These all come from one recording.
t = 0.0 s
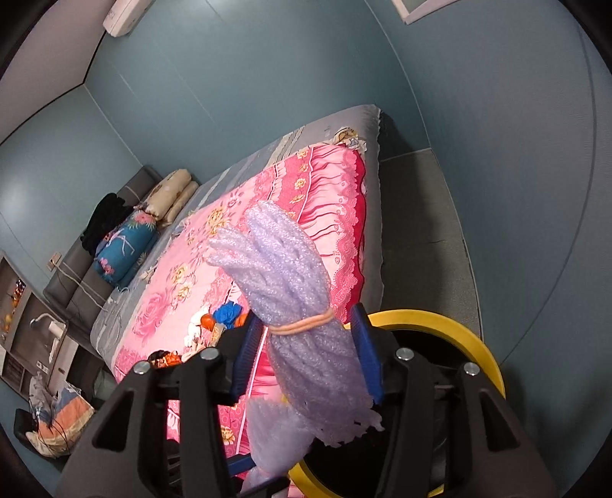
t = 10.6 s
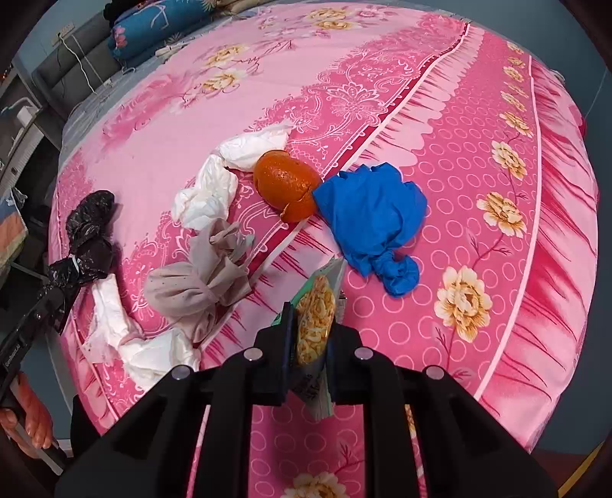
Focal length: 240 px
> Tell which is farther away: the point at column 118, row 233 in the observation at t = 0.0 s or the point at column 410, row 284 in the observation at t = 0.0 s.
The point at column 118, row 233 in the observation at t = 0.0 s is the farther one.
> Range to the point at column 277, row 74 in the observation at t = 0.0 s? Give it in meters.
The depth is 1.27 m.
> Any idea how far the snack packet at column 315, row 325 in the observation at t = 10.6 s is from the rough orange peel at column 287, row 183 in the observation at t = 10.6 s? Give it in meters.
Around 0.10 m, point to point.
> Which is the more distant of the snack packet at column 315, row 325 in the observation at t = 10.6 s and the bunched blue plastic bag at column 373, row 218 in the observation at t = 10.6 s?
The more distant is the bunched blue plastic bag.
